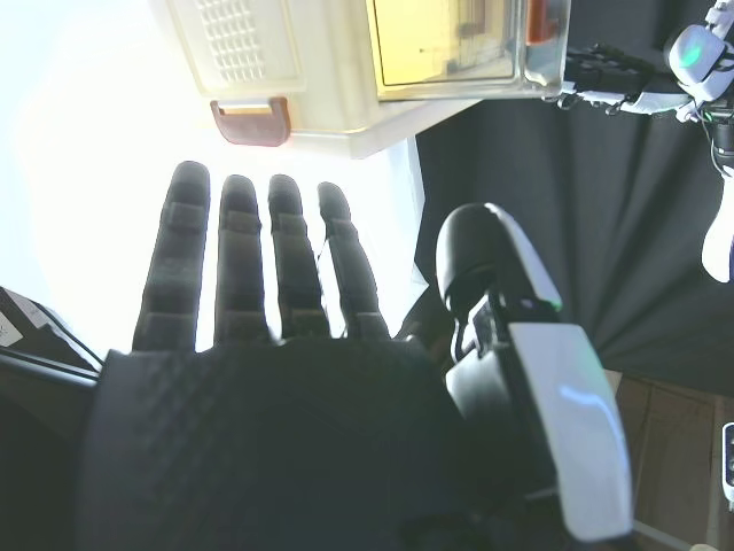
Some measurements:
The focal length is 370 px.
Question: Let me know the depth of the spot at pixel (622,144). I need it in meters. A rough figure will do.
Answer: 0.70

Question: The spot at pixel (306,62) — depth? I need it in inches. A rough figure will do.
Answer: 8

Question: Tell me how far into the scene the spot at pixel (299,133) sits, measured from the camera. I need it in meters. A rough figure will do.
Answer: 0.22

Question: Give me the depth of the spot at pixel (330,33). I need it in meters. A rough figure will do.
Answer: 0.18

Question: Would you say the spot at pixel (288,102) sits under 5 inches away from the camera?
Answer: no

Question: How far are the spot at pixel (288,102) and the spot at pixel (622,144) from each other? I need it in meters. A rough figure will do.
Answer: 0.76

